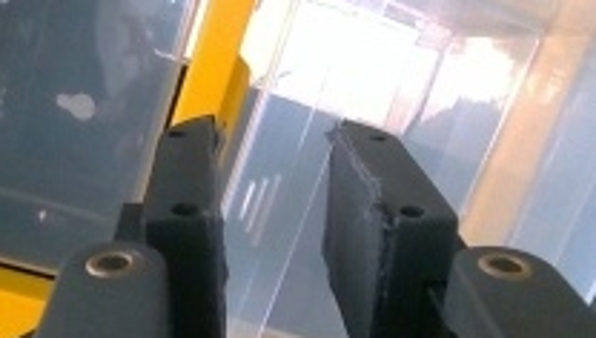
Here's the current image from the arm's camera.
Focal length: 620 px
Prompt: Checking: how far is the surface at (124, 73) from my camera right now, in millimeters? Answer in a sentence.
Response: From the viewpoint of this photo, the surface at (124, 73) is 175 mm away.

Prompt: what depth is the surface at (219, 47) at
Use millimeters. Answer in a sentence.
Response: The distance between the lens and the surface at (219, 47) is 169 mm.

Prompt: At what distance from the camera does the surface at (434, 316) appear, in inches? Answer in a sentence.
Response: The distance from the camera to the surface at (434, 316) is 3.3 in.

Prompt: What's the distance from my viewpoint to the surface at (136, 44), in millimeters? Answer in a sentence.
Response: The range from the camera to the surface at (136, 44) is 174 mm.

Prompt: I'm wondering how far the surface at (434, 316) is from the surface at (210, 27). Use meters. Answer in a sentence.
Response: From the surface at (210, 27) to the surface at (434, 316) it is 0.109 m.

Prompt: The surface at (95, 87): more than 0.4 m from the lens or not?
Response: No

